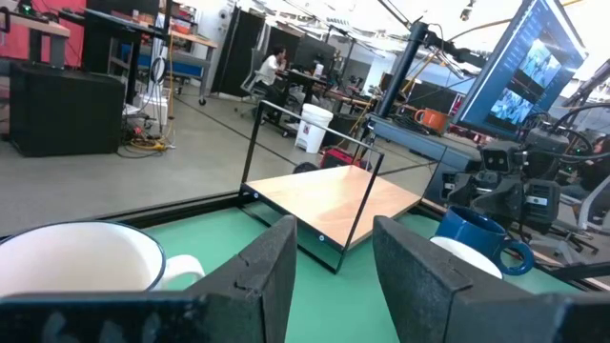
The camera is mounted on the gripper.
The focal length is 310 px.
Prompt: Now determine: point (213, 222) or point (29, 214), which is farther from the camera?
A. point (29, 214)
B. point (213, 222)
Response: A

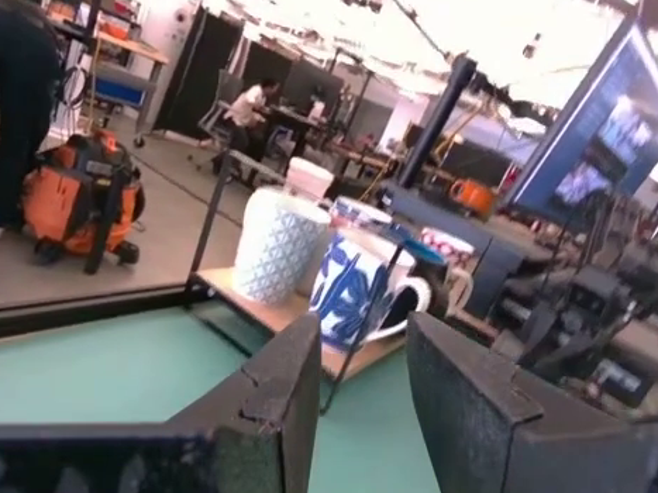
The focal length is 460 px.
Prompt: Now determine: point (55, 334) or point (395, 62), which is farther from the camera?
A. point (395, 62)
B. point (55, 334)
Response: A

